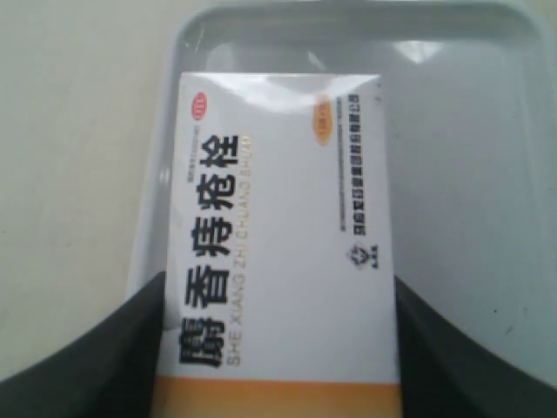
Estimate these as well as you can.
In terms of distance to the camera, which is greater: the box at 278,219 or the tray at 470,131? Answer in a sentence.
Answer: It's the tray.
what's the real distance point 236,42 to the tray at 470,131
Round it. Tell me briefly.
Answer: ~13 cm
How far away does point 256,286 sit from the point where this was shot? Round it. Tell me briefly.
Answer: About 9 cm from the camera.
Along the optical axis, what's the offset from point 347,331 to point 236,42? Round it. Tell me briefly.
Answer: 14 cm.
